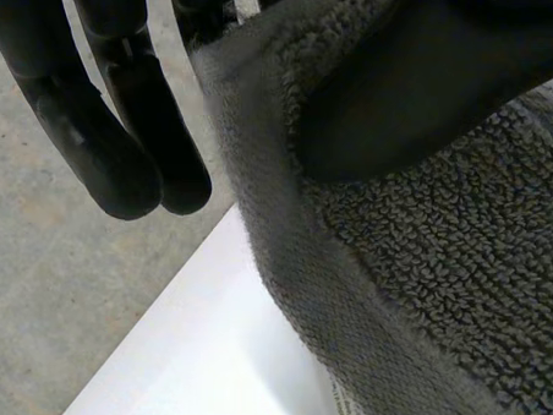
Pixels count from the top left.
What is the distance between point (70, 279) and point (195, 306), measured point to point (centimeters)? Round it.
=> Somewhere around 17 cm.
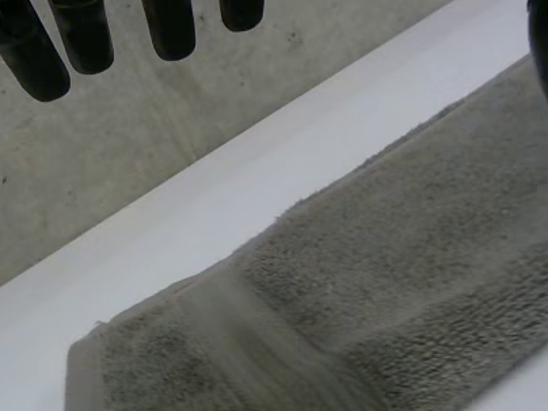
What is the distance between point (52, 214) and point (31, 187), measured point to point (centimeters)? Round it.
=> Somewhere around 4 cm.
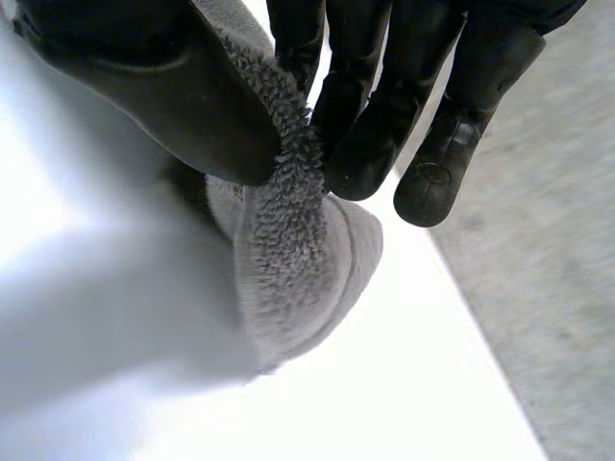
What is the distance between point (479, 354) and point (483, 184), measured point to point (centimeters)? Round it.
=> Somewhere around 26 cm.
